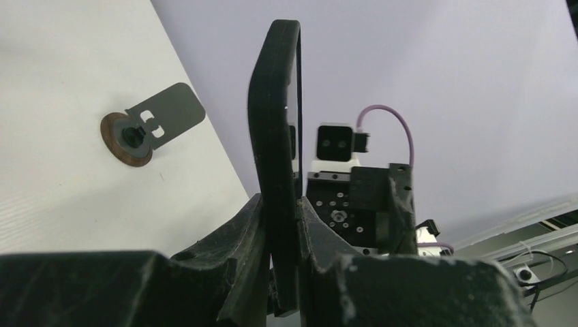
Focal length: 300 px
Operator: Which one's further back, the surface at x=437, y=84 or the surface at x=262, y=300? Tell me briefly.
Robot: The more distant is the surface at x=437, y=84.
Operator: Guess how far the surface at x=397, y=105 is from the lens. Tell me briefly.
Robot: Close to 78.1 cm.
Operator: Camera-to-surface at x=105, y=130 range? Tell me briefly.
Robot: Around 43.1 cm.
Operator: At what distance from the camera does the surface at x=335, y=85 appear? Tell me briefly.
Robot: Roughly 78.7 cm.
